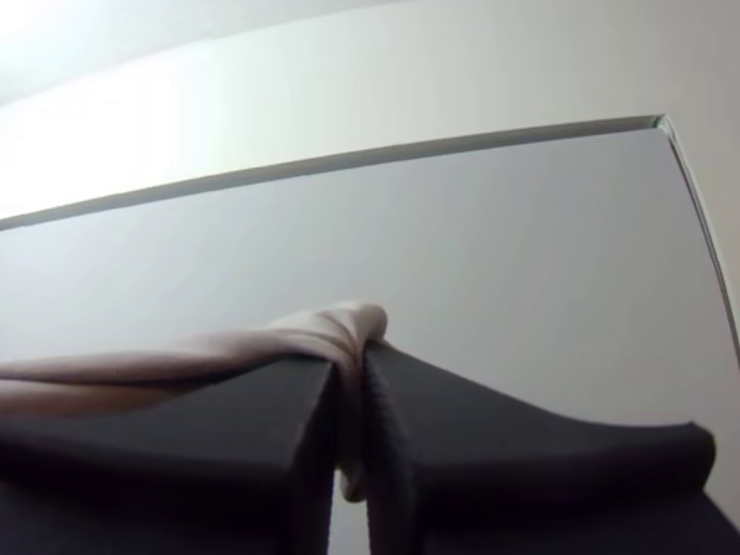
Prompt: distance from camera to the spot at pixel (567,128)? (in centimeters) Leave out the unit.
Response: 86.6

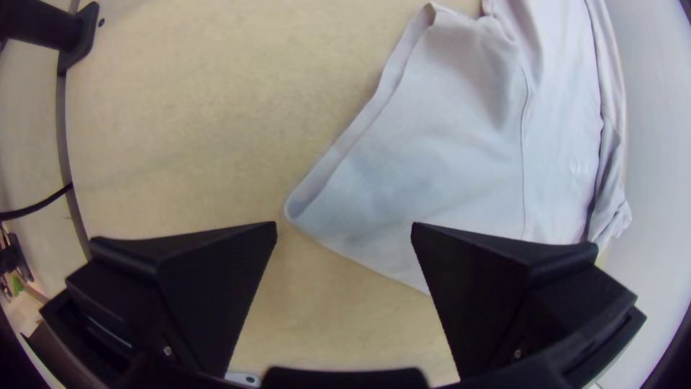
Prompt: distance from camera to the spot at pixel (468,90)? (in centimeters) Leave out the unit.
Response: 13.5

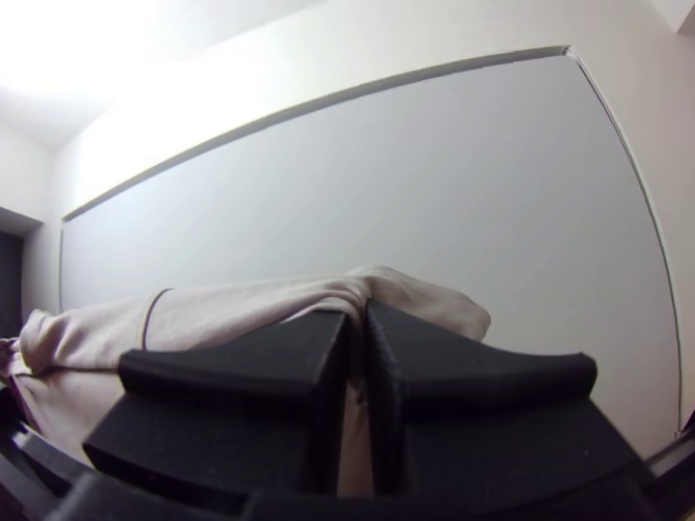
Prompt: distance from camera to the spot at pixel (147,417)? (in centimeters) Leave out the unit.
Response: 3.7

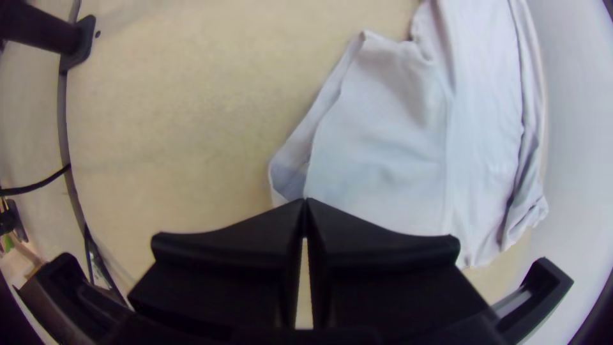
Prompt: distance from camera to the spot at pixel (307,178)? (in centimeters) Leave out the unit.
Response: 13.2

